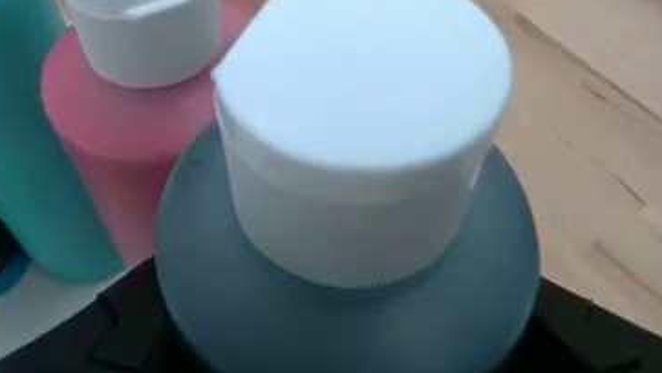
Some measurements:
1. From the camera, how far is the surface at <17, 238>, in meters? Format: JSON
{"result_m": 0.206}
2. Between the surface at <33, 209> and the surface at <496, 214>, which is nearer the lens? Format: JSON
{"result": "surface at <496, 214>"}
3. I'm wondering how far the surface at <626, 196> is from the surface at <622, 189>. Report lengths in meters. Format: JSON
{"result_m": 0.004}
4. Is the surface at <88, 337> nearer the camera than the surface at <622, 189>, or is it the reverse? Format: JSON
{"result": "surface at <88, 337>"}
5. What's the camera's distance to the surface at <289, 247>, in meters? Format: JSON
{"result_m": 0.065}
